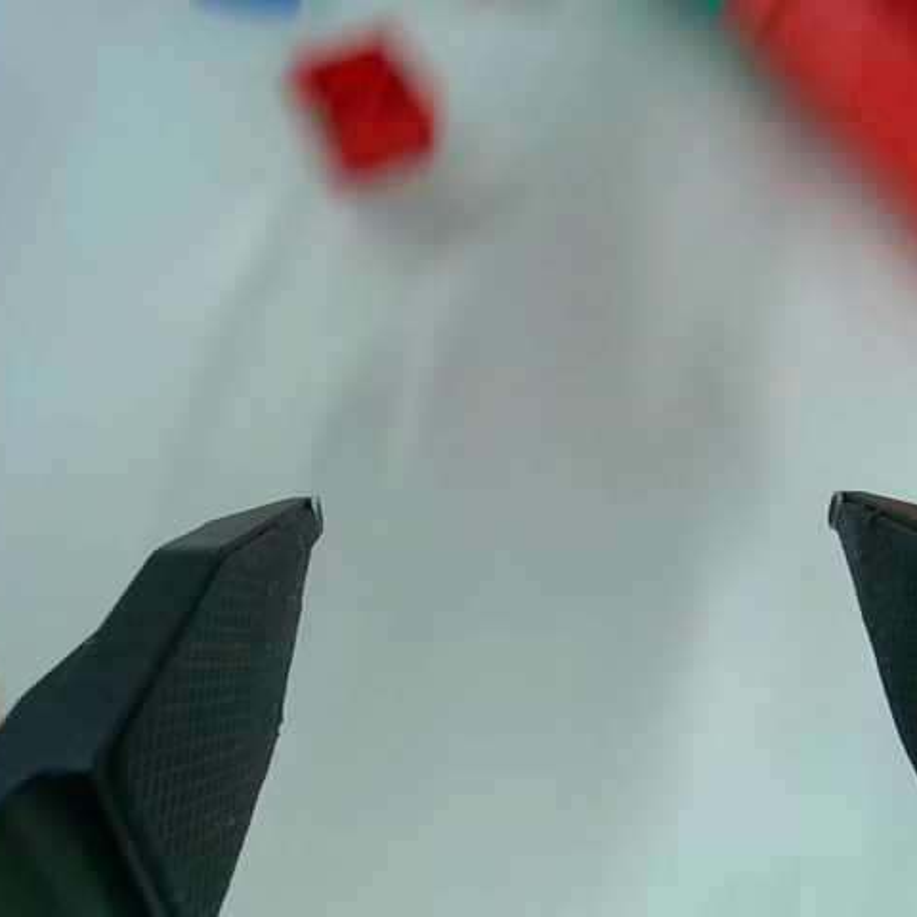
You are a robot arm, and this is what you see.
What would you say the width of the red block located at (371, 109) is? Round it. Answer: ~0.03 m
